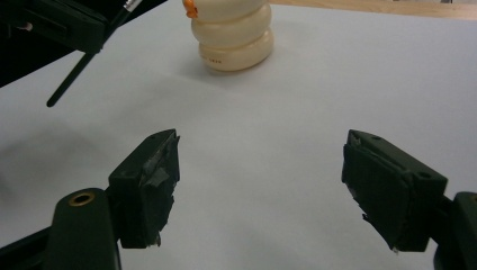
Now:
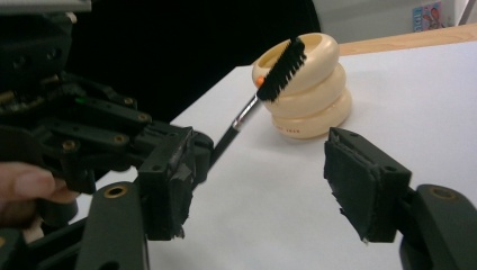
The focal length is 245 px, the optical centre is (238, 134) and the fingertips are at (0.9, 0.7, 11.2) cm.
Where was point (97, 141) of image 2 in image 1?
out of view
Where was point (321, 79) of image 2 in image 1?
[247, 12]
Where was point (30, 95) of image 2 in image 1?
out of view
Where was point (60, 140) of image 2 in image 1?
out of view
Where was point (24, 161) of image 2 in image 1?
out of view
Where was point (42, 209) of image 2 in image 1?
out of view
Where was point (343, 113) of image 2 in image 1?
[264, 52]
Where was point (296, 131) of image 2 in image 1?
[218, 61]
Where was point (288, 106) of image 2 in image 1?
[214, 35]
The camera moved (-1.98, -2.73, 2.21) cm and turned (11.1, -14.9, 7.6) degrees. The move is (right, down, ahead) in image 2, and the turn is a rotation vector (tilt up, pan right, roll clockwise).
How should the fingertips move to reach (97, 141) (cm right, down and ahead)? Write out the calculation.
In image 1: out of view, so can't triangulate
Estimated depth ≈ 12.3 cm
Right of the camera = (x − centre x) × depth ÷ focal length = (97 − 238) × 12.3 ÷ 245 = -7.1 cm
Down from the camera = (y − centre y) × depth ÷ focal length = (141 − 134) × 12.3 ÷ 245 = 0.4 cm
From the fingertips = (right, down, depth) − fingertips = (-7.1, 0.4, 12.3) − (0.9, 0.7, 11.2) = (-8.0, -0.3, 1.1) cm
Would closing now pinch that exact spot? no
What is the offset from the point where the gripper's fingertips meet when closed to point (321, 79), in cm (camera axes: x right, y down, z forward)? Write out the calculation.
In image 1: (247, 12)
Lens distortion: small
With the camera's turn undone = (247, 12) rotated by (-11.1, 14.9, -7.6) degrees = (297, 59)
Parallax in x = 297 − 321 = -24 px
Pixels from centre = 297 − 238 = 59 px
Depth = (focal length × move right − pixels from centre × move ahead) ÷ parallax = (245 × (-1.98) − 59 × 2.21) ÷ (-24) = (-485.1 − 130.39) ÷ (-24) = -615.49 ÷ (-24) = 25.6 cm
Right of the camera = (x − centre x) × depth ÷ focal length = (321 − 238) × 25.6 ÷ 245 = 8.7 cm
Down from the camera = (y − centre y) × depth ÷ focal length = (79 − 134) × 25.6 ÷ 245 = -5.7 cm
From the fingertips = (right, down, depth) − fingertips = (8.7, -5.7, 25.6) − (0.9, 0.7, 11.2) = (7.8, -6.4, 14.4) cm
Would closing now pinch that exact spot? no
